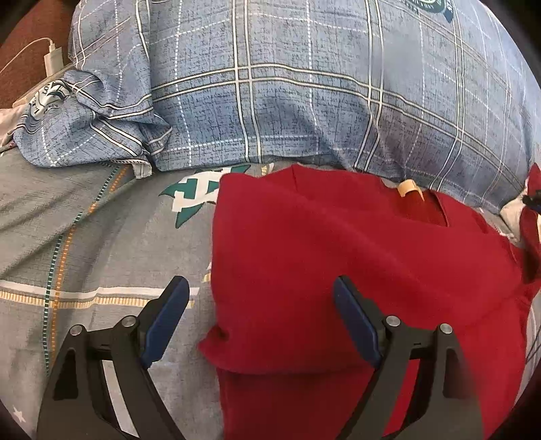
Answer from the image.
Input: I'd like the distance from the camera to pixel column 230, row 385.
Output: From the lens, pixel column 230, row 385 is about 0.092 m away.
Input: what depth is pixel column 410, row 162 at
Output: Pixel column 410, row 162 has a depth from the camera of 0.216 m.
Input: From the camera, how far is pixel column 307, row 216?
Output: Looking through the camera, pixel column 307, row 216 is about 0.143 m away.
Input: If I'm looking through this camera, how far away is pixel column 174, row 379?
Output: In camera coordinates, pixel column 174, row 379 has a depth of 0.094 m.
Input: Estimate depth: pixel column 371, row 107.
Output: Relative to the camera, pixel column 371, row 107 sits at a depth of 0.181 m.
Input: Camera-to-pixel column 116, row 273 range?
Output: Pixel column 116, row 273 has a depth from the camera of 0.149 m.
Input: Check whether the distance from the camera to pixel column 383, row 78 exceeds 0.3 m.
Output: no
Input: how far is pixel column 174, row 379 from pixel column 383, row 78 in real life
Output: The direct distance between pixel column 383, row 78 and pixel column 174, row 379 works out to 0.326 m.
